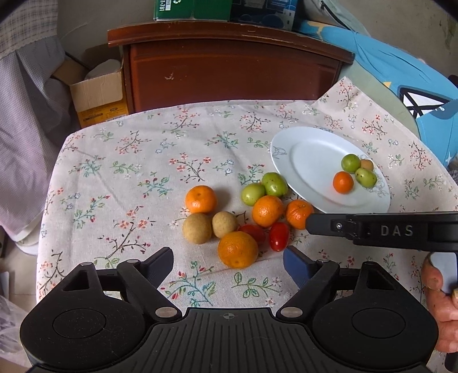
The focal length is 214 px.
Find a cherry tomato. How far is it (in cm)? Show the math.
Pixel: (278, 236)
Edge pixels: (277, 251), (280, 221)
Size in pixels = √((280 - 277)² + (251 - 221)²) = 30 px
True size ≈ 3.0 cm
Depth = focal length × true size / size in pixels = 214 × 3.0 / 30 = 21.4 cm
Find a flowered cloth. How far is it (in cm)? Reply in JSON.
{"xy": [120, 178], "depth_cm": 24.3}
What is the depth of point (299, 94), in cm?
41.7
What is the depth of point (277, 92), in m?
0.40
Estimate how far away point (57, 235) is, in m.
0.17
